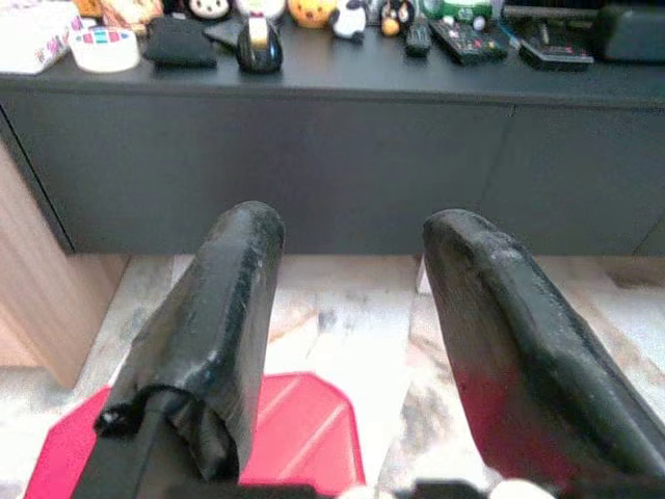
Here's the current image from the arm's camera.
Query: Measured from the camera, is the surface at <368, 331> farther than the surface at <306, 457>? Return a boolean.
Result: true
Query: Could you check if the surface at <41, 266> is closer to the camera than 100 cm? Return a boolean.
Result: true
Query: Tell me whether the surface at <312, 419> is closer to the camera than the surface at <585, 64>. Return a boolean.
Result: true
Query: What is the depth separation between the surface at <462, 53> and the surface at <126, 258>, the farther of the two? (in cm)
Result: 34.9 cm
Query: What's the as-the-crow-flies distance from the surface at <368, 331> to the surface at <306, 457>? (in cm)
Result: 65.4 cm
